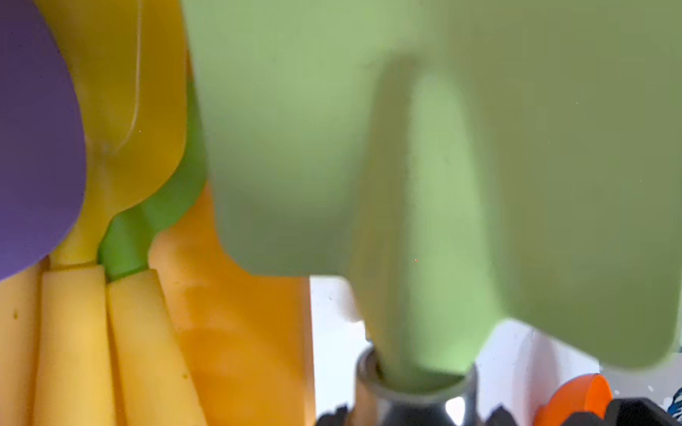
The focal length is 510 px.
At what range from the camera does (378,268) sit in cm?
7.1

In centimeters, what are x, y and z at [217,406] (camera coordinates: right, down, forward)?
(-4.4, 6.5, 21.3)

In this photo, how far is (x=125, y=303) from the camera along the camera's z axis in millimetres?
191

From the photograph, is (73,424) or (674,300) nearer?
(674,300)

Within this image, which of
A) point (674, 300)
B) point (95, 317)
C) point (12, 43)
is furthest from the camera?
point (95, 317)

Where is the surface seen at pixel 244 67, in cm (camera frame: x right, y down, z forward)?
(-1.2, -1.8, 6.6)

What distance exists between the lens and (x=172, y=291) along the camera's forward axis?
222mm

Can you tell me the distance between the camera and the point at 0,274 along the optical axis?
0.169m

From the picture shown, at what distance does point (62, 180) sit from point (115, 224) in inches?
1.01

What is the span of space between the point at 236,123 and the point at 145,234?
14.2 cm

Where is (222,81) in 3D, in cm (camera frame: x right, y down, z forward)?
(-1.5, -1.6, 6.8)

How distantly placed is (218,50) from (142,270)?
147 millimetres

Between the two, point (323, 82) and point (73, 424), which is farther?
point (73, 424)

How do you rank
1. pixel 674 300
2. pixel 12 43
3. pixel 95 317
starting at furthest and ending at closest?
1. pixel 95 317
2. pixel 12 43
3. pixel 674 300

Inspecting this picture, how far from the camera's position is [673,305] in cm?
6.1

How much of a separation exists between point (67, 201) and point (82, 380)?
0.052 meters

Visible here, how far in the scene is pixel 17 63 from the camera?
0.526 ft

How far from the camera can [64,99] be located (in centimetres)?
17.0

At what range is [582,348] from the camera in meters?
0.071

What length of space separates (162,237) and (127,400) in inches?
2.23

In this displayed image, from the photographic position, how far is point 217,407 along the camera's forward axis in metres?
0.213

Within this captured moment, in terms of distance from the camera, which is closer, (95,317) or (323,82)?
(323,82)
